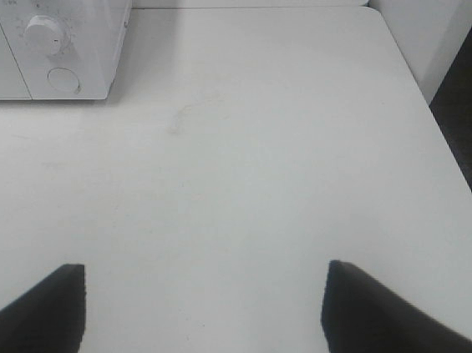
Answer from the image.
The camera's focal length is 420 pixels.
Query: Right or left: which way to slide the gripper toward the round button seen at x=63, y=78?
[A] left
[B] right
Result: [A]
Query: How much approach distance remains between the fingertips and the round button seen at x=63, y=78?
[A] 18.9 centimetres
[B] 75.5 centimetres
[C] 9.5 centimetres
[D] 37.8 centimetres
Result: [D]
